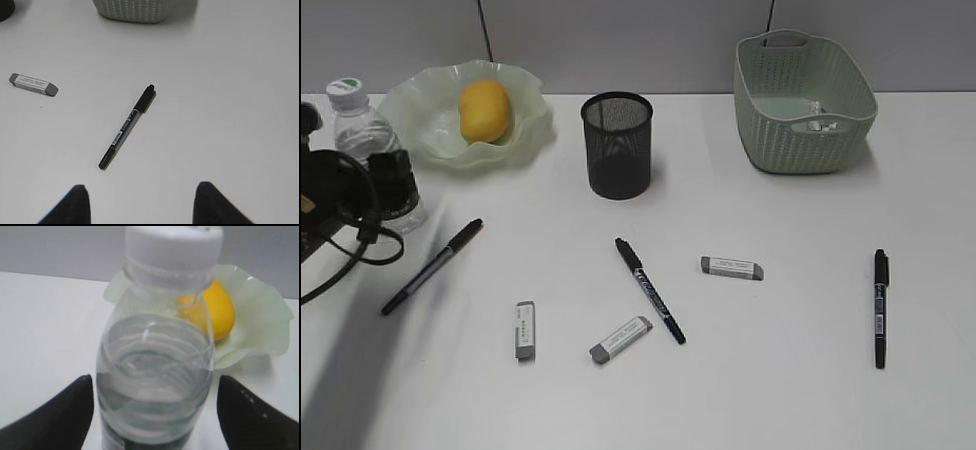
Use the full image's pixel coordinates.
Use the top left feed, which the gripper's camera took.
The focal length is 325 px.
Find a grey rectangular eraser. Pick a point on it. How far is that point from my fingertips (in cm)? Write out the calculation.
Where the fingertips would meet: pixel (143, 209), depth ≈ 12.1 cm
Grey rectangular eraser: pixel (32, 84), depth ≈ 44.0 cm
Forward = object depth − fingertip depth = 44.0 − 12.1 = 31.9 cm
Right of the fingertips ≈ -15.2 cm
Down from the fingertips ≈ -10.1 cm
Straight-line distance = √(forward² + right² + down²) = √(31.9² + (-15.2)² + (-10.1)²) = 36.8 cm
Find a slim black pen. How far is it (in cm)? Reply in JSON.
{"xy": [126, 127], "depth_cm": 40.8}
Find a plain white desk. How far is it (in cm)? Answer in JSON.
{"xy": [252, 113], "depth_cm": 43.4}
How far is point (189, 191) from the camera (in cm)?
37.4
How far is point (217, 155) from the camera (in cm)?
39.9
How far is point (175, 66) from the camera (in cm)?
47.6
